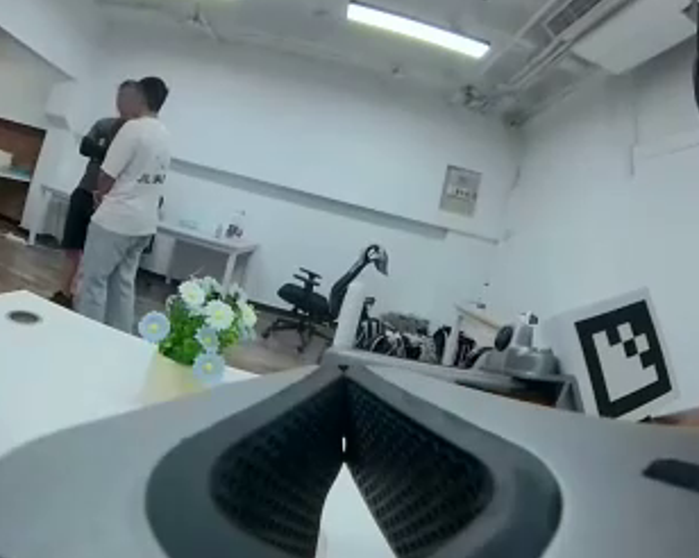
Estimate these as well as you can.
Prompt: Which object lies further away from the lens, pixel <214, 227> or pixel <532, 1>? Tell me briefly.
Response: Pixel <214, 227> is deeper.

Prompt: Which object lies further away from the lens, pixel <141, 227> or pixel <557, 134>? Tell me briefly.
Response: Pixel <557, 134> is deeper.

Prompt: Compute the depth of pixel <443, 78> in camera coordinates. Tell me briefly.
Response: 3.58 m or so.

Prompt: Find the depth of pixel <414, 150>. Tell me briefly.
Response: It's roughly 3.97 m from the lens.

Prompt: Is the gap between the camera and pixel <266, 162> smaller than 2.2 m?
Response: Nope.

